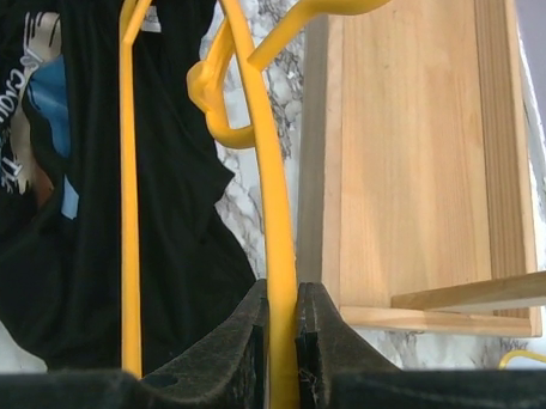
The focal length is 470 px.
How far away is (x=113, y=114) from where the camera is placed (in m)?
0.318

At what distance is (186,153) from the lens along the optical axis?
0.365 m

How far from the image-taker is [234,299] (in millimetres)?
372

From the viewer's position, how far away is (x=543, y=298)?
282mm

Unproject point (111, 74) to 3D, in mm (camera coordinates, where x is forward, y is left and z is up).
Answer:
(319, 104, 84)

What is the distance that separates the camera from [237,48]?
6.66 inches

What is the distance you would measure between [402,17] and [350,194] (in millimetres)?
230

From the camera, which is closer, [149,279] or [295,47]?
[149,279]

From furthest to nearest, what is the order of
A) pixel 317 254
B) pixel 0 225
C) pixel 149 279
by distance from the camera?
pixel 317 254 > pixel 149 279 > pixel 0 225

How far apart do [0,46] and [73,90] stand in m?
0.086

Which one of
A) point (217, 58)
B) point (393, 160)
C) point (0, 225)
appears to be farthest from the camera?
point (393, 160)

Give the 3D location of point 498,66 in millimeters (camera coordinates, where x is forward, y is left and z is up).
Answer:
(522, -255, 157)

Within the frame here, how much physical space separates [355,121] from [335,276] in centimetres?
17.6

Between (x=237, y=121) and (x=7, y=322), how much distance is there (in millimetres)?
241

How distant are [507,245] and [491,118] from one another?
14.9 centimetres

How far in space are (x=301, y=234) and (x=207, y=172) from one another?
0.100 metres

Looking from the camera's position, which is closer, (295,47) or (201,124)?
(201,124)

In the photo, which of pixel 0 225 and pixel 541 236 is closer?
pixel 0 225

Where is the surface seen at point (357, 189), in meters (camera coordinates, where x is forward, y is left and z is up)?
(0.448, -0.081, 0.014)

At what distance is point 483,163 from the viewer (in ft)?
1.691

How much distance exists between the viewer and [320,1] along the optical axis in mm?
146

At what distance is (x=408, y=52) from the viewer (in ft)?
1.702

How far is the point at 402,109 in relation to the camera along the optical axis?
0.495 m
